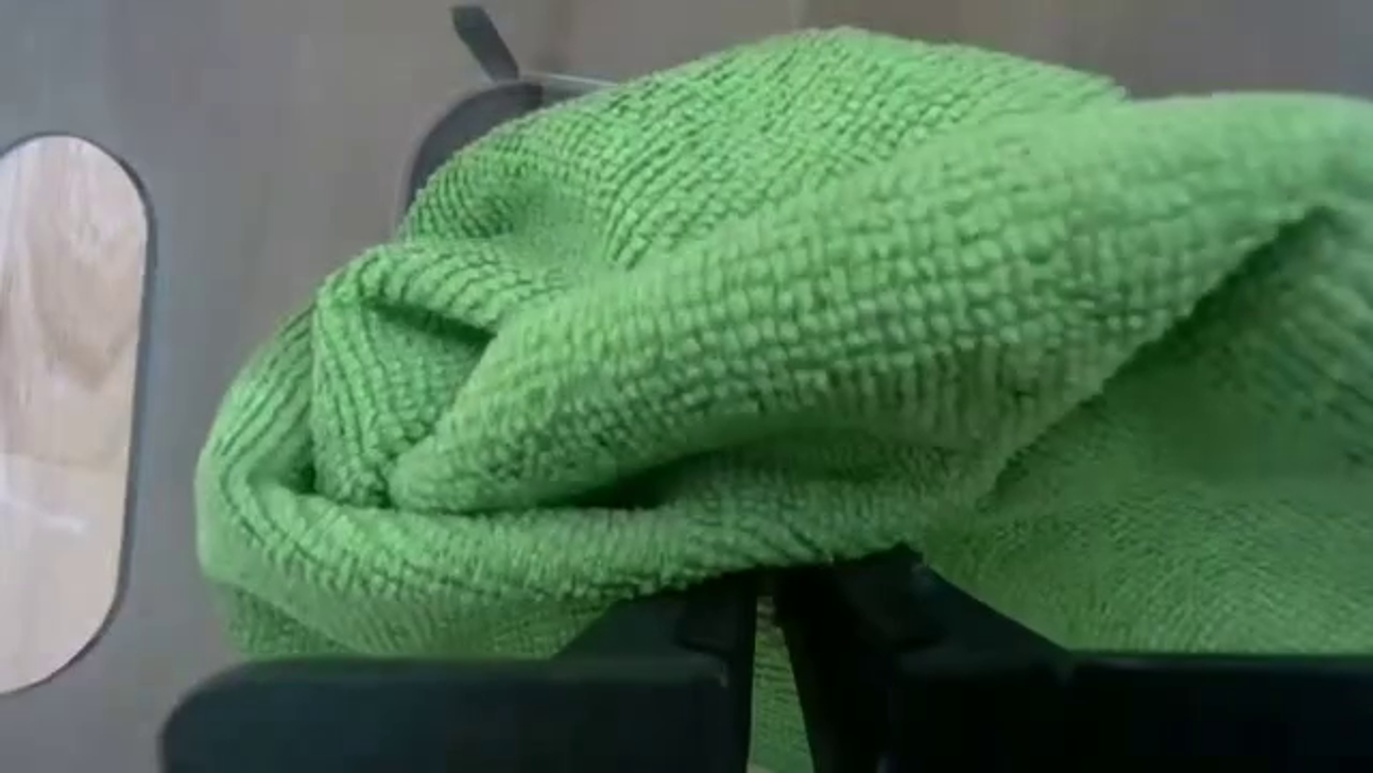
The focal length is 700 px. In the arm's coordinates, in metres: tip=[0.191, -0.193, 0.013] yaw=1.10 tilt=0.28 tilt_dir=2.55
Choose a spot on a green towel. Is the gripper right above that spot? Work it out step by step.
Green towel: pixel (816, 368)
Where the gripper would land: (737, 479)
Offset right in the image ≈ 0.001 m
Offset up in the image ≈ 0.024 m
Image right, in the arm's axes = (cos(yaw), sin(yaw)) = (cos(1.10), sin(1.10)) = (0.454, 0.891)
Image up, in the arm's axes = (-sin(yaw), cos(yaw)) = (-0.891, 0.454)
Move = offset right × image right + offset up × image up = 0.001 × (0.454, 0.891) + 0.024 × (-0.891, 0.454) = (-0.021, 0.012) m
New position = tip + move = (0.191, -0.193) + (-0.021, 0.012) = (0.170, -0.181) m
Length of the move = √((-0.021)² + 0.012²) = 0.024 m
Lined up (within 0.02 m)? 0.024 ≥ 0.02, so no
